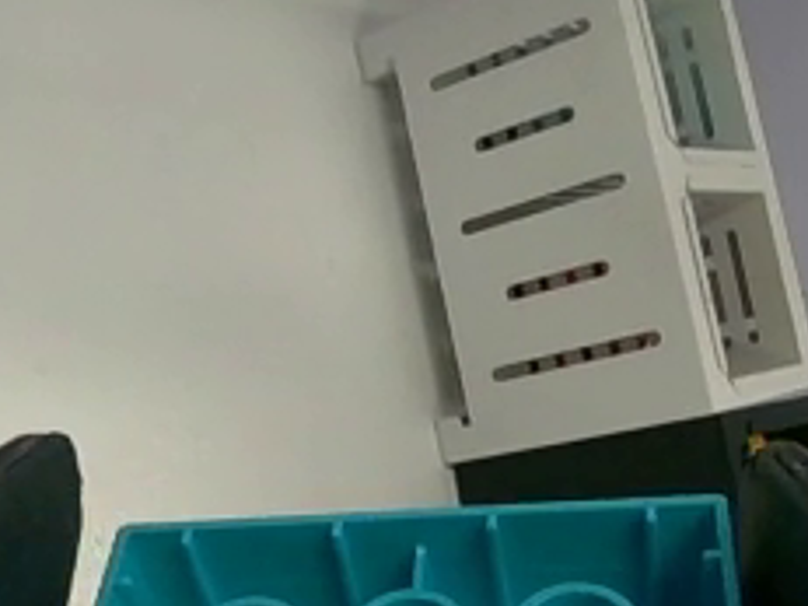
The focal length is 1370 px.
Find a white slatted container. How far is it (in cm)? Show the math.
Position in the image: (613, 257)
Opposite edges: (427, 222), (763, 152)
Size in pixels = √((763 - 427)² + (222 - 152)²) = 343 px
True size ≈ 14.3 cm
Distance = focal length × true size / size in pixels = 1370 × 14.3 / 343 = 57.1 cm
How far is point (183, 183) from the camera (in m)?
0.49
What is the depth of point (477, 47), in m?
0.55
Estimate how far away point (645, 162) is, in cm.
51.3
